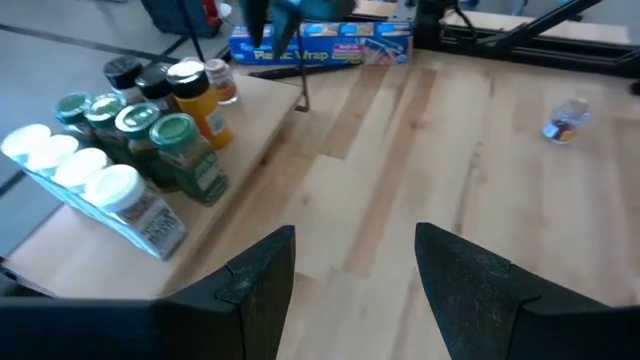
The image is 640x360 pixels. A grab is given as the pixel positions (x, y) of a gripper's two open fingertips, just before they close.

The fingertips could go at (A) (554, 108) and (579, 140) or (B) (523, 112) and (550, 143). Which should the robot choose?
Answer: A

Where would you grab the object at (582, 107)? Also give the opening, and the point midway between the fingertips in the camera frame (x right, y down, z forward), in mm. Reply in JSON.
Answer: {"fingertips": [[542, 115], [586, 133]], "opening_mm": 59, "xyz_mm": [344, -82, 456]}

